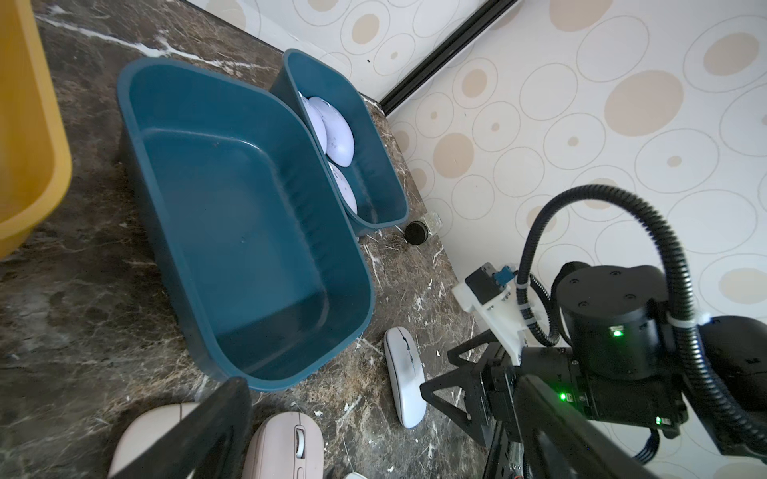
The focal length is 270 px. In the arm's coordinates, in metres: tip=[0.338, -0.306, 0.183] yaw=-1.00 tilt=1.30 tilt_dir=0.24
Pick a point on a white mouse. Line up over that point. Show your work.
White mouse: at (403, 358)
Going straight down, the gripper lands at: (192, 430)
Error right in the image ≈ 0.206 m
Error up in the image ≈ 0.084 m
Image right, in the arm's axes = (cos(yaw), sin(yaw)) = (cos(-1.00), sin(-1.00)) = (0.540, -0.841)
Image up, in the arm's axes = (-sin(yaw), cos(yaw)) = (0.841, 0.540)
Move = error right · image right + error up · image up = 0.206 · (0.540, -0.841) + 0.084 · (0.841, 0.540) = (0.182, -0.128) m
Target = tip + move = (0.338, -0.306) + (0.182, -0.128) = (0.520, -0.434) m
Length of the move = √(0.182² + (-0.128)²) = 0.223 m
Lined up to begin with (within 0.02 m)? 0.223 ≥ 0.02, so no
